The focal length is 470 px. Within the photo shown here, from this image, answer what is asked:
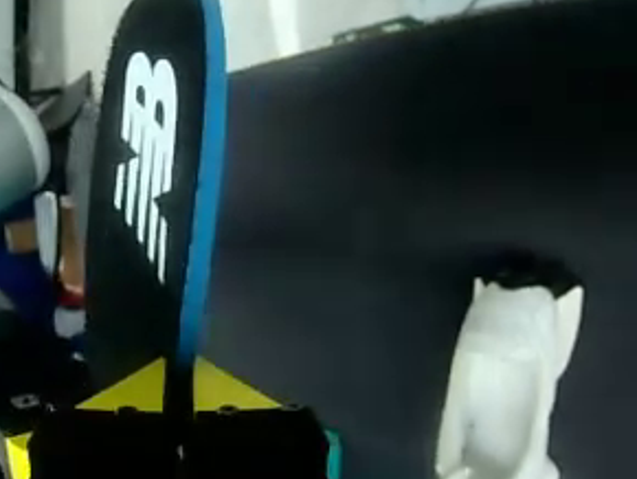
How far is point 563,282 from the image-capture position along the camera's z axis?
332 millimetres

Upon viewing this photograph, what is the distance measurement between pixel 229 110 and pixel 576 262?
40.3 centimetres

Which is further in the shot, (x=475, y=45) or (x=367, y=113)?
(x=367, y=113)

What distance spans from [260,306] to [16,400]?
1.234 ft

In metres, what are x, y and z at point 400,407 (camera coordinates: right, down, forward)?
(0.089, 0.164, 0.437)

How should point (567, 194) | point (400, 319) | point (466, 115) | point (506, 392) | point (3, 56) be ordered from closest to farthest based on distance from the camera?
point (506, 392), point (567, 194), point (466, 115), point (400, 319), point (3, 56)

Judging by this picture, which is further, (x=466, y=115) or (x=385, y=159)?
(x=385, y=159)

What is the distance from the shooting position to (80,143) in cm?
74.4

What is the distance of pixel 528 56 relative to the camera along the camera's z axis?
319 mm

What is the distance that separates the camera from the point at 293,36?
134.9 cm

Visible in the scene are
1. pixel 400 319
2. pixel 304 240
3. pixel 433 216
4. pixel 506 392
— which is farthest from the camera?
pixel 304 240

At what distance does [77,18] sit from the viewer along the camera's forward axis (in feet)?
6.92

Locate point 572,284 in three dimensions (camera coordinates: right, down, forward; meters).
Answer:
(0.205, 0.040, 0.328)

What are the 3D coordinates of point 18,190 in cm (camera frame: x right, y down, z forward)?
(-24.5, -3.7, 32.4)

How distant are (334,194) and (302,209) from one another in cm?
4.4

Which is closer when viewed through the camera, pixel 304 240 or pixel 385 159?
pixel 385 159

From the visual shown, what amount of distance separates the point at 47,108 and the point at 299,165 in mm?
2555

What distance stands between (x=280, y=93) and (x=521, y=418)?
38.0 centimetres

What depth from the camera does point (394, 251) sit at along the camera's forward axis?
42.2cm

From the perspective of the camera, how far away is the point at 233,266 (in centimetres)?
55.0

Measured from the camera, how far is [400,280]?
42.2 centimetres

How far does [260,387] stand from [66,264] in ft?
6.40

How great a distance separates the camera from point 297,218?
1.584ft
